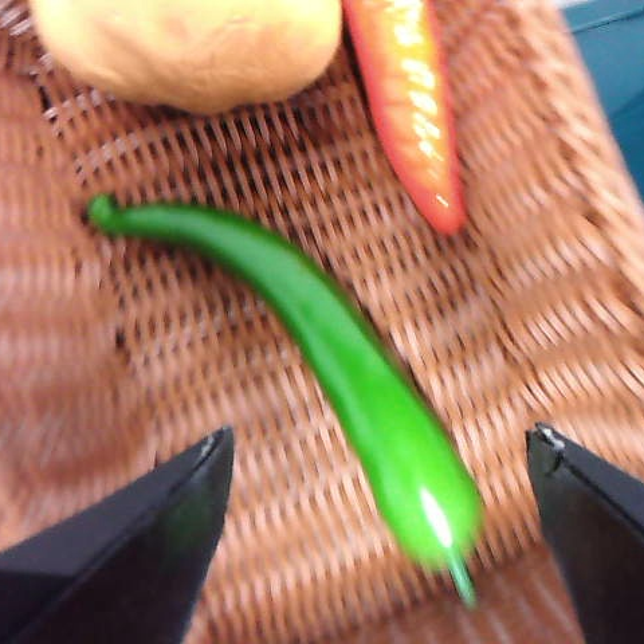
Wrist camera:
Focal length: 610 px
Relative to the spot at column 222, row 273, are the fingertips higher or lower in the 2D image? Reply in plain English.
The fingertips are lower in the 2D image.
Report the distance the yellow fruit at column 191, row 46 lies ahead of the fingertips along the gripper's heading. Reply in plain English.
Along where the gripper points, the separation between its tips and the yellow fruit at column 191, row 46 is 8.1 centimeters.
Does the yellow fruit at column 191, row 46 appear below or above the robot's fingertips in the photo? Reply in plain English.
In the photo, the yellow fruit at column 191, row 46 is above the robot's fingertips.
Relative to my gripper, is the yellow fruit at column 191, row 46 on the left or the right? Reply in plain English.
Relative to the end effector, the yellow fruit at column 191, row 46 falls on the left.
